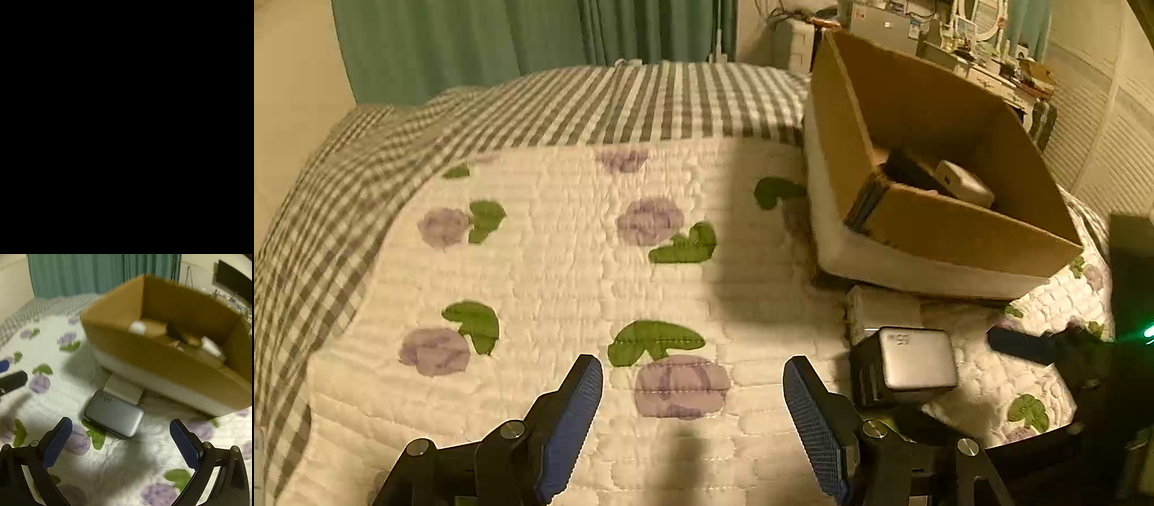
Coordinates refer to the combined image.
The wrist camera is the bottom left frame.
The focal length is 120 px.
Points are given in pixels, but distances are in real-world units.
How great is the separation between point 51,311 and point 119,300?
32.4cm

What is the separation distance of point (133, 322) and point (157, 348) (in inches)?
6.43

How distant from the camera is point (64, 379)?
7.22 inches

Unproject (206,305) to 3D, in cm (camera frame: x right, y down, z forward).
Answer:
(16.0, -14.8, 16.0)

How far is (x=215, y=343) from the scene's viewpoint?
212 millimetres

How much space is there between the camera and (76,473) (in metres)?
0.105

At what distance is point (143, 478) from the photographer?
103 mm

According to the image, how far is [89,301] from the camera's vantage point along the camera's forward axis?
359 mm

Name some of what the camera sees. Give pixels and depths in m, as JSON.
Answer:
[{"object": "cardboard box", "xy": [160, 362], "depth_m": 0.105}, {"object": "bed", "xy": [54, 389], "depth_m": 0.170}, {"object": "grey case", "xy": [114, 415], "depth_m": 0.135}]

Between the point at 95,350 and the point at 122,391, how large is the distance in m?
0.067

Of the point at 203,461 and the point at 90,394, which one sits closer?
the point at 203,461

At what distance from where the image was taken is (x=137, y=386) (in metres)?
0.168

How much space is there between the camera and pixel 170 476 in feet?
0.340

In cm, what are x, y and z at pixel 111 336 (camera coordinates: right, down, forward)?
(-1.3, -4.1, 10.7)

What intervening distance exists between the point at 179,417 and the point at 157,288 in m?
0.240

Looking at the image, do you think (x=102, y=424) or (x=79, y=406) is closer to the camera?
(x=102, y=424)

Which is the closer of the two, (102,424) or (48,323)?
(102,424)

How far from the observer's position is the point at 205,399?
0.113 metres
